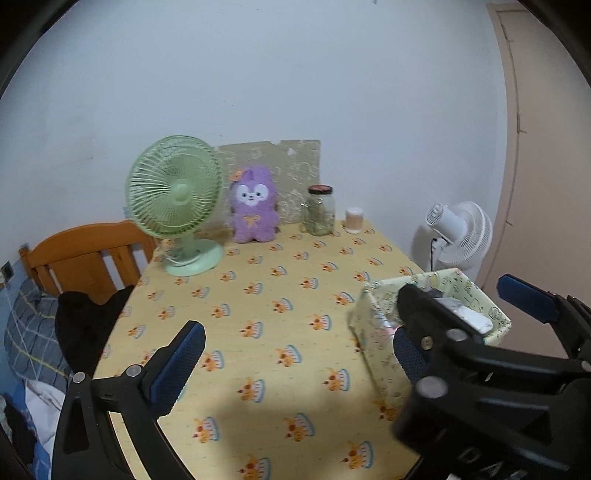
Operator: If the lens is focused on the purple plush, should I tell the photographer to turn the focus farther or nearer to sharpen the green fan seen at (175, 180)?
Robot: nearer
Operator: Which way would a fan aimed from the white fan seen at (462, 225) at the purple plush push the air, left or right as seen by the camera?
Robot: left
Operator: Suppose the green fan seen at (175, 180) is dragged straight away from the white fan seen at (462, 225). Which way does it move in the camera's view, right or left?
Robot: left
Operator: A gripper starting at the camera moves straight at a fixed speed. Which of the purple plush or the green fan seen at (175, 180) takes less time to reach?
Robot: the green fan
